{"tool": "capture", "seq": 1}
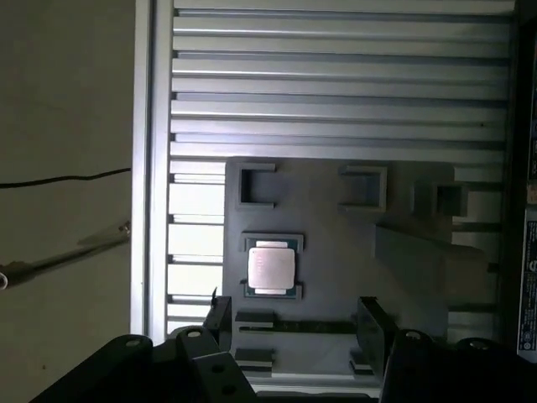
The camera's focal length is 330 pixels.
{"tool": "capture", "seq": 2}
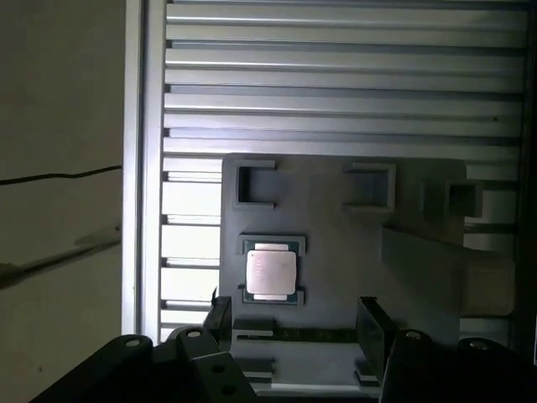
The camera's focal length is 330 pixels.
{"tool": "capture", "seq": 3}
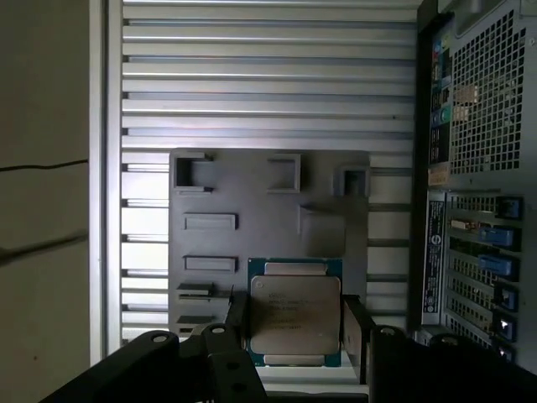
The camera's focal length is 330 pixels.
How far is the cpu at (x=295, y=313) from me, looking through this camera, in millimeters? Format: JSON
{"value_mm": 156}
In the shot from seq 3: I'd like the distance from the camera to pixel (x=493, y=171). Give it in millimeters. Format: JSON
{"value_mm": 243}
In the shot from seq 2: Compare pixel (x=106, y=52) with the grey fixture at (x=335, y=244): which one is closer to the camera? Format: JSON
{"value": "grey fixture at (x=335, y=244)"}
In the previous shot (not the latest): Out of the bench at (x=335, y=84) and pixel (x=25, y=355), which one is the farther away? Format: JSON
{"value": "pixel (x=25, y=355)"}
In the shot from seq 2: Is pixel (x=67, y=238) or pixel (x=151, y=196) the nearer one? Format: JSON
{"value": "pixel (x=151, y=196)"}
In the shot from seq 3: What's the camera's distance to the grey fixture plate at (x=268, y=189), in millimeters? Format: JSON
{"value_mm": 328}
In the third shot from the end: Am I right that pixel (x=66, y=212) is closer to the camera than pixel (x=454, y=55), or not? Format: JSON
{"value": false}
